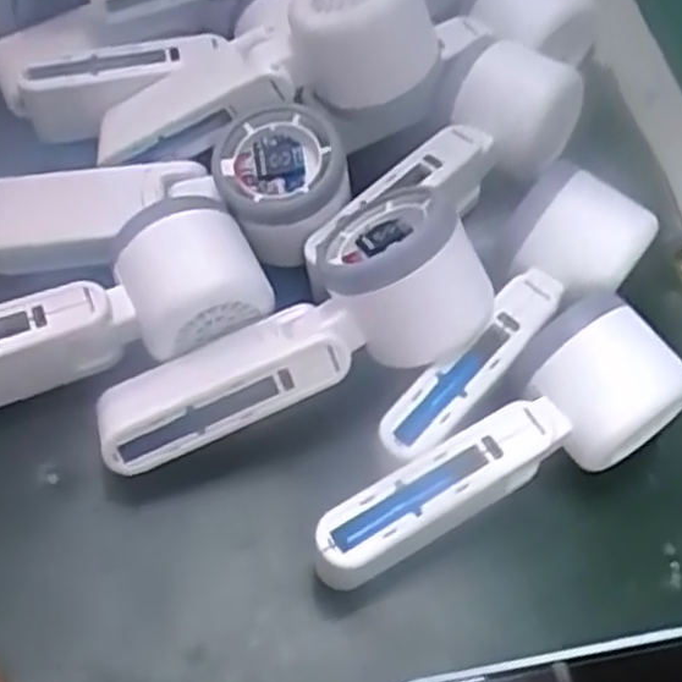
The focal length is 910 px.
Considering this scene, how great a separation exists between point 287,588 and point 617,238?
8.00 inches

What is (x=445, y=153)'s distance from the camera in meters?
0.421

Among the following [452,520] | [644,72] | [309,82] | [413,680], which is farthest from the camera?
[644,72]

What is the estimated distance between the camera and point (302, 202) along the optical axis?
387 millimetres

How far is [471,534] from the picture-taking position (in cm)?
36.3

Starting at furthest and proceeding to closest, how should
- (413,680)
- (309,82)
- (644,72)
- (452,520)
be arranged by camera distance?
1. (644,72)
2. (309,82)
3. (452,520)
4. (413,680)

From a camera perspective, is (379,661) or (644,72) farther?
(644,72)

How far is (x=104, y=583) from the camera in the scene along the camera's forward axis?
1.159ft

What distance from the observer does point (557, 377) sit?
1.216 ft

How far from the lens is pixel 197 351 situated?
37.6 cm

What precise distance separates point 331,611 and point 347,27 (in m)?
0.241

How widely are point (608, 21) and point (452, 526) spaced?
0.284 m

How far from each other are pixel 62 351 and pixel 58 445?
4.1 cm

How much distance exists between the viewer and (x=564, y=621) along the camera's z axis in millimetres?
348

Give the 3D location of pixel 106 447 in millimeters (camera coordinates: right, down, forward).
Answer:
(-90, 41, 346)

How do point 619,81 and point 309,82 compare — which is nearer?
point 309,82

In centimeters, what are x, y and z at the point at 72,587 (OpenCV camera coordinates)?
(-10.6, 9.7, 35.2)

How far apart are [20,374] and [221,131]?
142 millimetres

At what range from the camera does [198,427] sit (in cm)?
35.4

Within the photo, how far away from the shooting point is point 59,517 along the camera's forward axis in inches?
14.40

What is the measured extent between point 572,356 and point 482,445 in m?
0.055

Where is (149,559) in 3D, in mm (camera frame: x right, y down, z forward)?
(-77, 87, 359)
